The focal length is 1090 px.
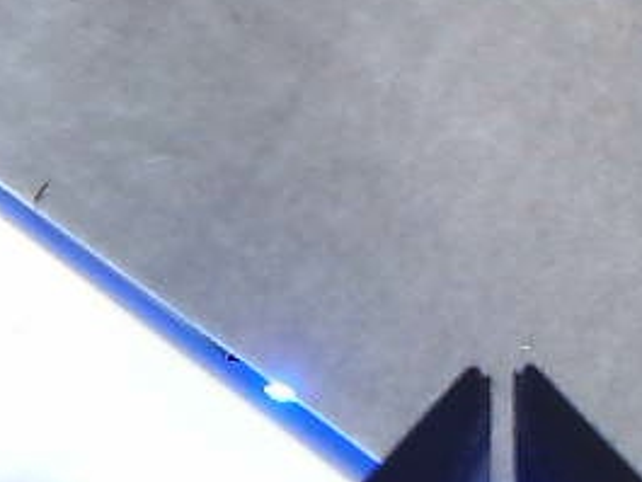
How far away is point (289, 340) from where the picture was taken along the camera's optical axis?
15.13 inches

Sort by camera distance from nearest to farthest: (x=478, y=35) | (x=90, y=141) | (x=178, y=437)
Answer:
(x=478, y=35) → (x=178, y=437) → (x=90, y=141)

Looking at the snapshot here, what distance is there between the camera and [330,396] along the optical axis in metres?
0.376

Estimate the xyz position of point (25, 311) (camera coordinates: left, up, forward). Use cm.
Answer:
(10.7, -2.5, 43.0)

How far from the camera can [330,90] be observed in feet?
1.260

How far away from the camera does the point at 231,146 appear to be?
399mm

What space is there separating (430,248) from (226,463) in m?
0.102

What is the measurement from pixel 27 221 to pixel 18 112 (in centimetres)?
4.3

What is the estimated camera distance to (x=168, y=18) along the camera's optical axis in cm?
41.4

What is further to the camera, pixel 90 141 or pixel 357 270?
pixel 90 141

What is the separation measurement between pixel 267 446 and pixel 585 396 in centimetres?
11.1

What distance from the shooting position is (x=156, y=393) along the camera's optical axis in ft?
1.327

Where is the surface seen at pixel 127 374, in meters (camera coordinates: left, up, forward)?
(0.067, -0.046, 0.410)

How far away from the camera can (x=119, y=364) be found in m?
0.411

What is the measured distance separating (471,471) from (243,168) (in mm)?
306

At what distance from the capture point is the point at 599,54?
1.129 ft

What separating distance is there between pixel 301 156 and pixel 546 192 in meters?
0.090

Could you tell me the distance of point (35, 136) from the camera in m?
0.435

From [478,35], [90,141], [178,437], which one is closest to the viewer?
[478,35]

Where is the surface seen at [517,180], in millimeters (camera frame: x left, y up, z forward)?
(-64, 19, 353)
